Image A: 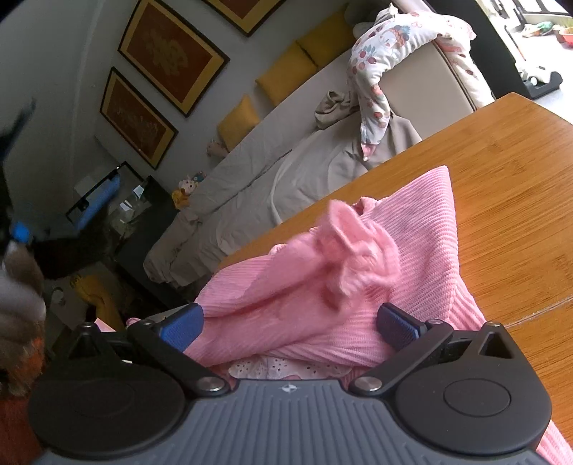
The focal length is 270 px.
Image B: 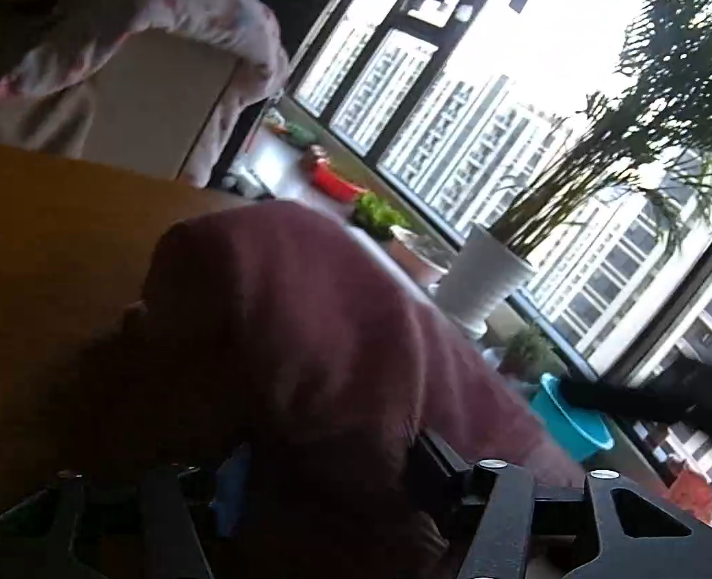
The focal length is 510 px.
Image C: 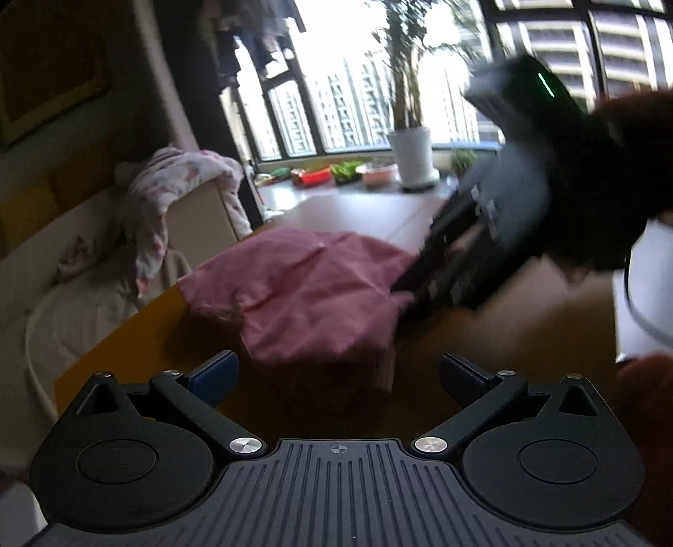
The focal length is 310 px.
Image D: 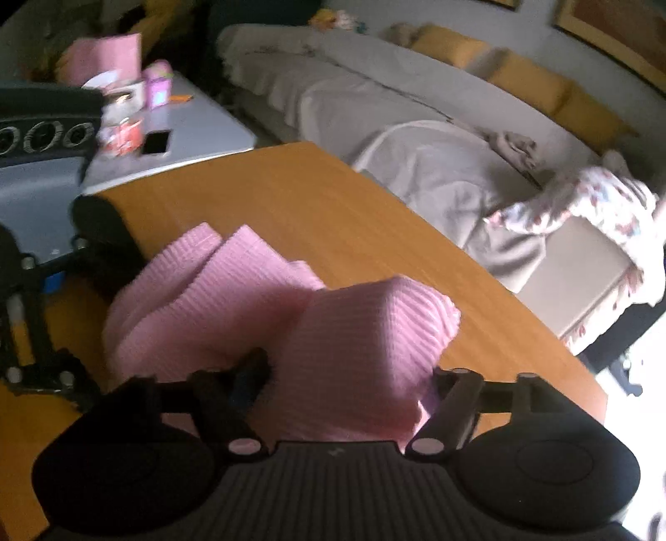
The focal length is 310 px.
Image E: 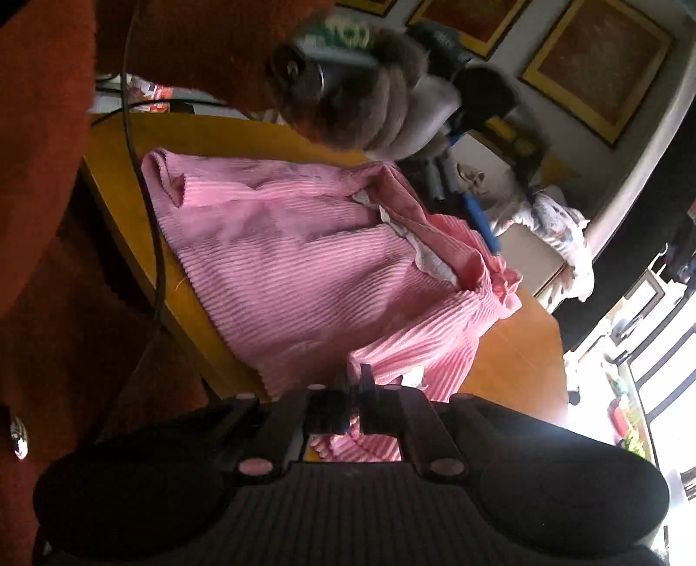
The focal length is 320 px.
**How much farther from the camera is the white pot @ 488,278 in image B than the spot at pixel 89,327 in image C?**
127.7 cm

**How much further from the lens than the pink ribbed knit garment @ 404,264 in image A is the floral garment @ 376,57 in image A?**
Around 41.3 cm

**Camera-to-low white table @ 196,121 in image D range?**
Around 72.0 cm

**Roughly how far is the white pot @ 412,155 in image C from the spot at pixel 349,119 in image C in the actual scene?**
Around 102.9 cm

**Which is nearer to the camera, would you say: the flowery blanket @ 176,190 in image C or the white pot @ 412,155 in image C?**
The flowery blanket

